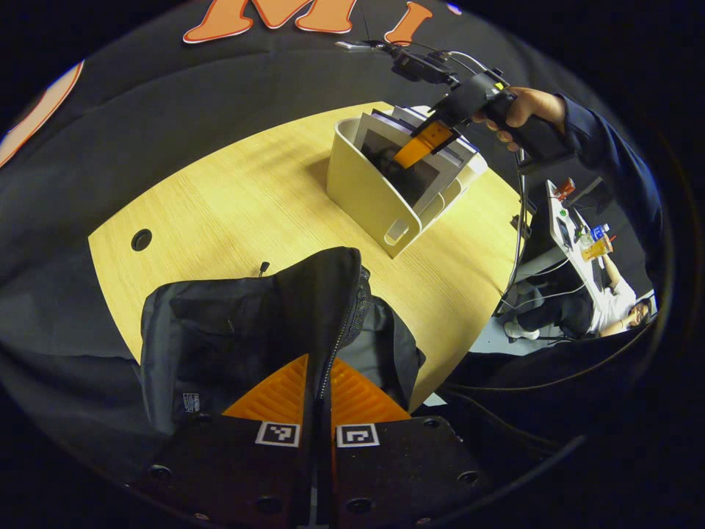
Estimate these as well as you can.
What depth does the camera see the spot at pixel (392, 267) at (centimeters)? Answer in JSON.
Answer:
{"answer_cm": 45.5}
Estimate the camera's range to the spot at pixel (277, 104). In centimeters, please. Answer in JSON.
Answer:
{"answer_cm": 45.8}
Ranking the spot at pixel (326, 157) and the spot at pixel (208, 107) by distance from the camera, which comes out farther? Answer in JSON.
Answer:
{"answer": "spot at pixel (326, 157)"}
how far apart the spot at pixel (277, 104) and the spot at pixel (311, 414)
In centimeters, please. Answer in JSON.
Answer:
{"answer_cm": 68.7}
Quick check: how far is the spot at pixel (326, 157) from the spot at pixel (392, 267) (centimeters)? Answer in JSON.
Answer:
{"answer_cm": 35.1}
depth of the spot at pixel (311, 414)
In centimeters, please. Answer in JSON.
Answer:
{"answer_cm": 7.6}
